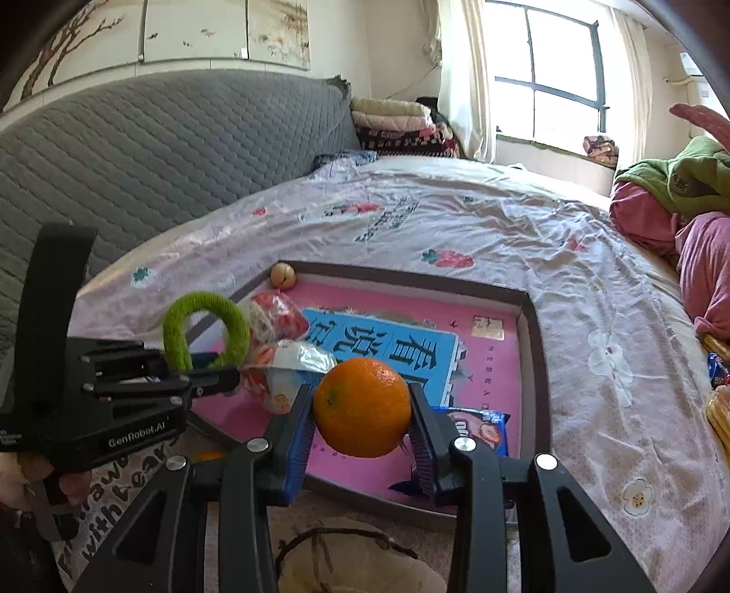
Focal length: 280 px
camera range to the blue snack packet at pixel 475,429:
14.2 centimeters.
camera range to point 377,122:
148.1 centimeters.
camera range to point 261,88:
81.8 centimeters.
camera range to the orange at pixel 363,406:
9.2 centimeters.
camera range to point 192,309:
17.4 centimeters.
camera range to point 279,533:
12.1 centimeters.
